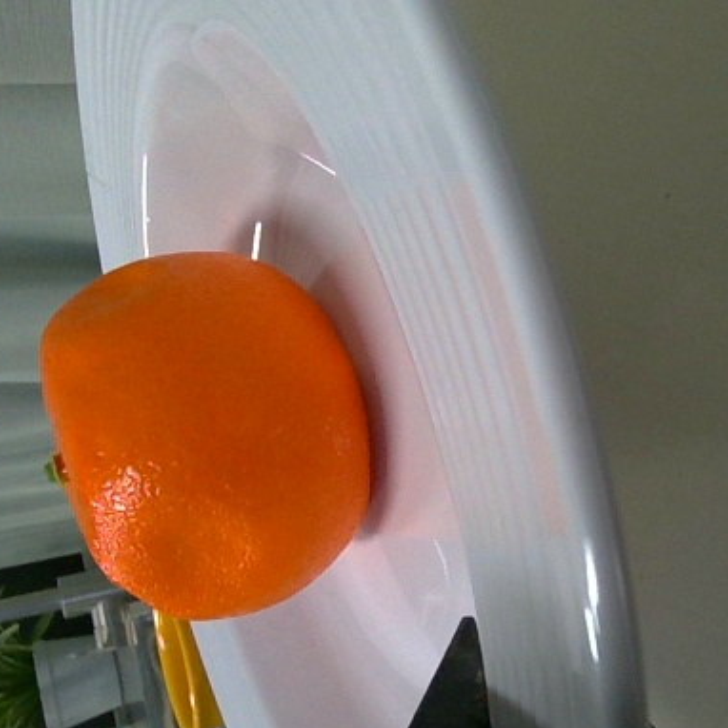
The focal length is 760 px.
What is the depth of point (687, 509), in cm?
14.3
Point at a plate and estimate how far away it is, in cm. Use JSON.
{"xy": [380, 176], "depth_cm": 6.6}
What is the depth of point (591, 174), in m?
0.15
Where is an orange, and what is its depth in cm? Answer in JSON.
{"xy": [202, 391], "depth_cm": 13.0}
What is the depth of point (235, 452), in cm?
13.1
